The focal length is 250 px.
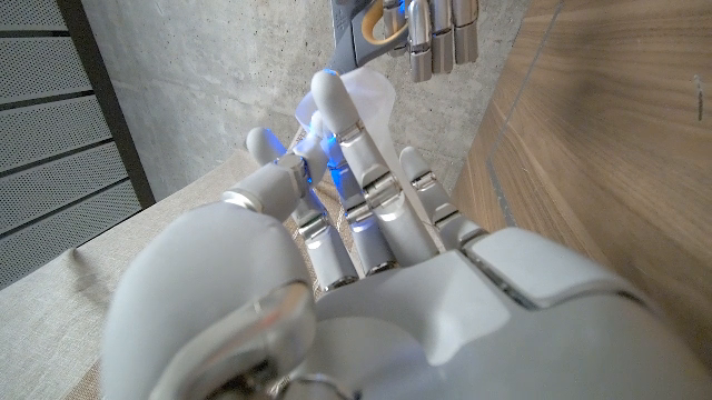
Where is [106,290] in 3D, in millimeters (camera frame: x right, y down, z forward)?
(-471, 151, 477)

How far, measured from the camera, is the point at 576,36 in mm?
350

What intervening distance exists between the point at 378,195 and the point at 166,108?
4.375 feet

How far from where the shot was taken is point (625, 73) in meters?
0.242

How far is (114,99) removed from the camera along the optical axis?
1.129 m

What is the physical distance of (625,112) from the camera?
23.0 cm

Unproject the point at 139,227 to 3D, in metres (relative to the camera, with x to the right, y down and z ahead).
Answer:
(-0.532, 0.050, 0.624)

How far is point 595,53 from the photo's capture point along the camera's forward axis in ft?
0.975

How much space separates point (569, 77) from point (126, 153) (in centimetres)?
167.6

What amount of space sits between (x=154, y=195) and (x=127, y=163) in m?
0.216

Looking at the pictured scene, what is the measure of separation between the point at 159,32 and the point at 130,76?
27.6 cm

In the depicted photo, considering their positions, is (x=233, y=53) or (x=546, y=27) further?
(x=233, y=53)

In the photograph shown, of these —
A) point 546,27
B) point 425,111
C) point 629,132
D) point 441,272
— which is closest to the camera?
point 441,272

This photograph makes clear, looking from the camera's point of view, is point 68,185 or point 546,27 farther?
point 68,185

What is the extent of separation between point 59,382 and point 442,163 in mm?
962

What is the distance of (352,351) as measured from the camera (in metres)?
0.057

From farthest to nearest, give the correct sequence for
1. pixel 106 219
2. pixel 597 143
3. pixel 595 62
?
pixel 106 219, pixel 595 62, pixel 597 143

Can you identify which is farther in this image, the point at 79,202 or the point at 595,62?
the point at 79,202

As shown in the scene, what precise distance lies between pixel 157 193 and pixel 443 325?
173.8 centimetres

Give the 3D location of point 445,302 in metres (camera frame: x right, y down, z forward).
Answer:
(0.024, 0.022, 0.062)

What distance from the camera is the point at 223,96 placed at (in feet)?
3.212

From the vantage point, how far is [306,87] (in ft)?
2.841

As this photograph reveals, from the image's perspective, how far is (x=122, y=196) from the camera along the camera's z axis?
4.158ft
